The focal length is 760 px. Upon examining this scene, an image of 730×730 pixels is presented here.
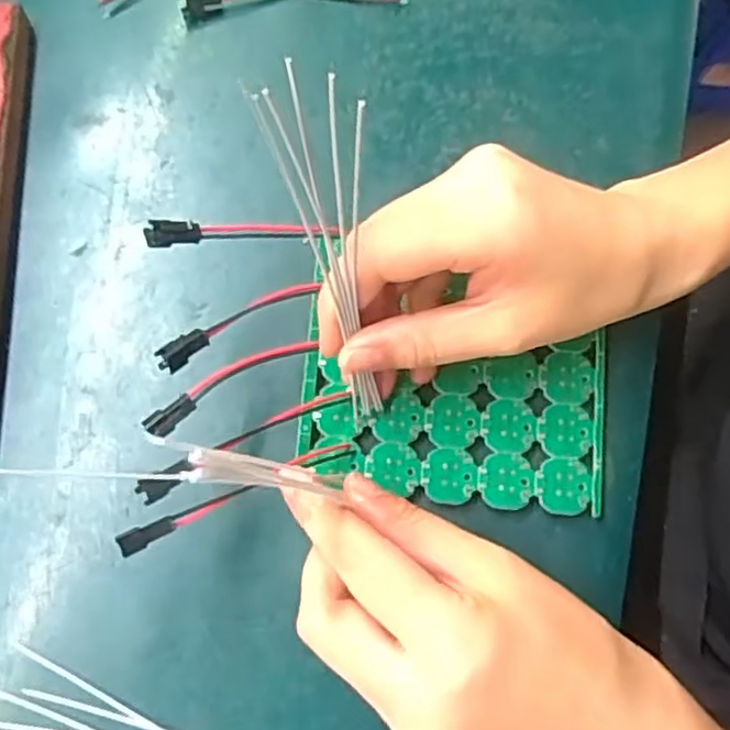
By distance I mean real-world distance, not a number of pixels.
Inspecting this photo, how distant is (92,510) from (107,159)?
0.152 meters

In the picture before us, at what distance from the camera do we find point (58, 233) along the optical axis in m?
0.321

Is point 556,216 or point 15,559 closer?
point 556,216

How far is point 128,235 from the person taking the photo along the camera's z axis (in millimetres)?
325

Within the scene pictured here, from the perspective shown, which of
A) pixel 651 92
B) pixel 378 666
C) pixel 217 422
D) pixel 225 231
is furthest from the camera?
pixel 651 92

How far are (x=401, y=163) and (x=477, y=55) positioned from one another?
6.3 centimetres

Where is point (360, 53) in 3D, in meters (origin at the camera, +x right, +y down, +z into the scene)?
(-0.003, -0.141, 0.355)

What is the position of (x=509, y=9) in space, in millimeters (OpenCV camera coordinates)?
(66, -163, 362)

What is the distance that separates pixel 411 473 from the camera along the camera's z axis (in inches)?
11.66

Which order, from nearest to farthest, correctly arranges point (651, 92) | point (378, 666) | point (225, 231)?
point (378, 666)
point (225, 231)
point (651, 92)

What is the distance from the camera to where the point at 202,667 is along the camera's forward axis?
0.279 meters

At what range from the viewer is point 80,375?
1.010ft

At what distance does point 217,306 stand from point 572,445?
0.514 feet

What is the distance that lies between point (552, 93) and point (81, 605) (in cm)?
29.6

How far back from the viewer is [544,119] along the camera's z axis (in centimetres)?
34.8

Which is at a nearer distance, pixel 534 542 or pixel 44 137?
pixel 534 542

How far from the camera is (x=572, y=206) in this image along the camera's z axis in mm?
248

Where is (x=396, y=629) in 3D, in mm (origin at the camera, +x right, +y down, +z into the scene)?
(9, 80, 224)

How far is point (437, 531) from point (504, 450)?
0.058 m

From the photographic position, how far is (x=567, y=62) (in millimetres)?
356

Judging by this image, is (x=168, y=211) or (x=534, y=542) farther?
(x=168, y=211)

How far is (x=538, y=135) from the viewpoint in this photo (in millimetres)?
347
